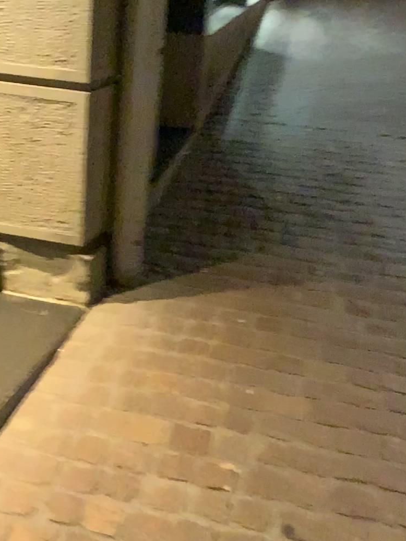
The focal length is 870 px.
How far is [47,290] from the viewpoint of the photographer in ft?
8.73

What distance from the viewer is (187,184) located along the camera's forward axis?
3706 mm

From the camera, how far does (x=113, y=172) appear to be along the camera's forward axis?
9.07 feet

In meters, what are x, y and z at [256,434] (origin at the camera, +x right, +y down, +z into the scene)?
(0.13, 0.41, 2.17)

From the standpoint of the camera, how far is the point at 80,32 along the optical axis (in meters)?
2.42

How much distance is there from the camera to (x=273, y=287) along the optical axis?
9.55 ft

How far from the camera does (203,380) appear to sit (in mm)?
2364

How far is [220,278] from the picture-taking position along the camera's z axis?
2.93 m

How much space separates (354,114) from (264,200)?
1.53 meters

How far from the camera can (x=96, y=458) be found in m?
2.02

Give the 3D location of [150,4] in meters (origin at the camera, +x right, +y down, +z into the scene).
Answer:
(-0.16, -0.82, 2.72)

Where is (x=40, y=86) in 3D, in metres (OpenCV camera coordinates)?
(-0.46, -0.52, 2.48)

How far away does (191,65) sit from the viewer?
451 centimetres
